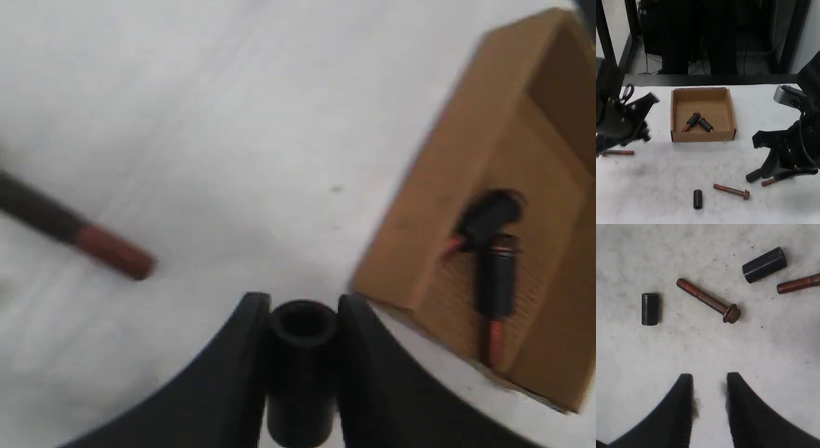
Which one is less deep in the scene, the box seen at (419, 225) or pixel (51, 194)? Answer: pixel (51, 194)
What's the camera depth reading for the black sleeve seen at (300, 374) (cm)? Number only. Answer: 10.3
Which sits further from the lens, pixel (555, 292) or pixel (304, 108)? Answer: pixel (555, 292)
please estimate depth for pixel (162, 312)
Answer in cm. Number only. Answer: 17.2
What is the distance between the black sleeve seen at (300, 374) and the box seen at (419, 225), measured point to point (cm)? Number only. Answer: 11.0
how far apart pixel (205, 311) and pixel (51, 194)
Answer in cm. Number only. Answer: 7.0
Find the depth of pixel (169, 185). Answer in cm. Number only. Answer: 16.9
